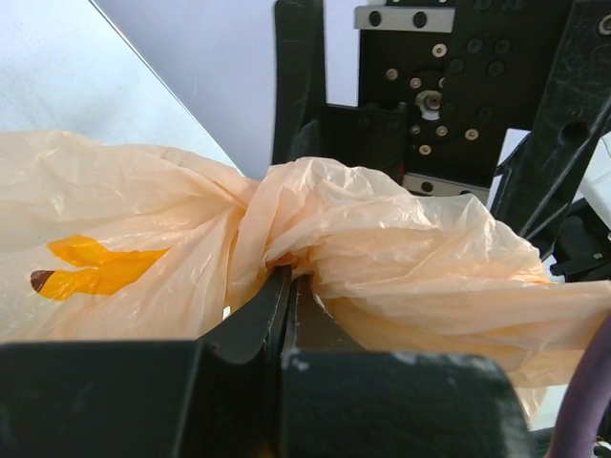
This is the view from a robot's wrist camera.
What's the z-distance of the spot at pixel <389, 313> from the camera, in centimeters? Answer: 11.0 centimeters
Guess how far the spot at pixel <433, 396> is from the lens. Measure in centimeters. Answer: 3.0 centimeters
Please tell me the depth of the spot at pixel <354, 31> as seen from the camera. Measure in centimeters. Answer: 53.8 centimeters
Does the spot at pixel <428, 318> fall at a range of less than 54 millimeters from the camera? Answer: no
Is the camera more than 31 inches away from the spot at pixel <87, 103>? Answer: no
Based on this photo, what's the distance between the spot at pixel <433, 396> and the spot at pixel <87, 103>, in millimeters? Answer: 433 millimeters
